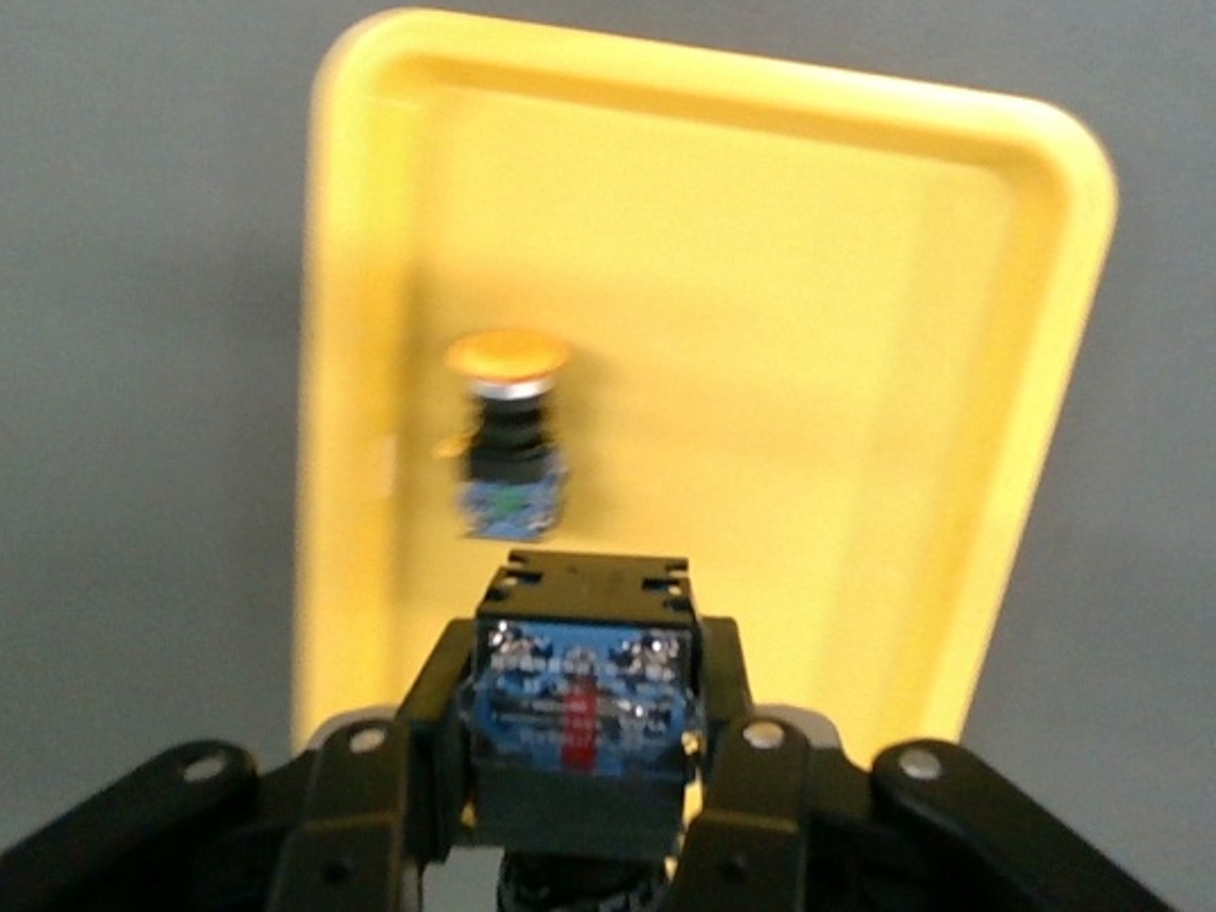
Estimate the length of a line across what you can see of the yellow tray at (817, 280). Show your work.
Actual size: about 27.0 cm
Edge pixels: (304, 372), (1058, 404)
Size in pixels = sqrt((1058 - 304)^2 + (404 - 372)^2) = 755 px
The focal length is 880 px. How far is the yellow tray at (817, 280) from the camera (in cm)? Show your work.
Depth = focal length * actual size / size in pixels = 880 * 27.0 / 755 = 31.5 cm
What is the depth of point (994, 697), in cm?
36.3
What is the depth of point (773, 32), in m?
0.30
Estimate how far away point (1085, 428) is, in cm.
32.9
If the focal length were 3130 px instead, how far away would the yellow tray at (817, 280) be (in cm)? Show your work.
Depth = focal length * actual size / size in pixels = 3130 * 27.0 / 755 = 111.9 cm
